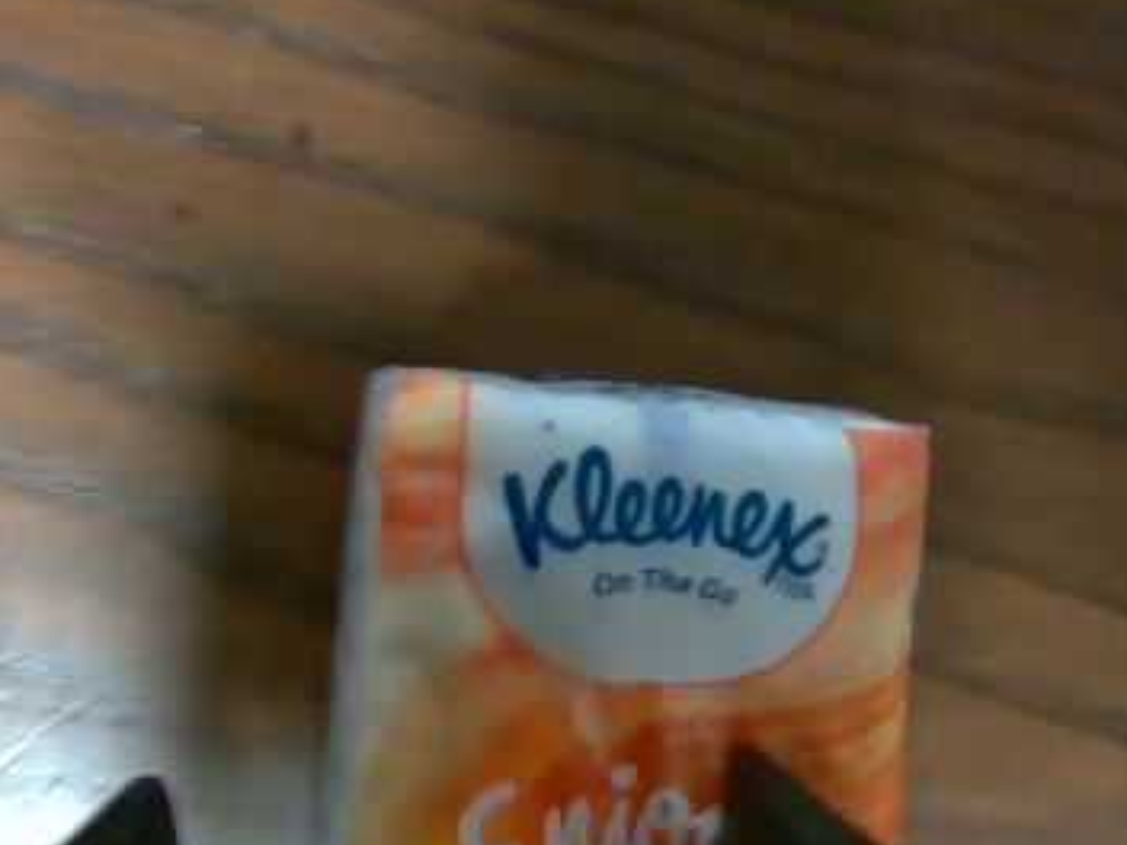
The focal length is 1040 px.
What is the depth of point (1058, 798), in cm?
12.7
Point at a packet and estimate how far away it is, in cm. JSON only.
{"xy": [635, 548], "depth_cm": 8.6}
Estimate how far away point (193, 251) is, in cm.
11.3
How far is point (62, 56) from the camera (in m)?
0.111
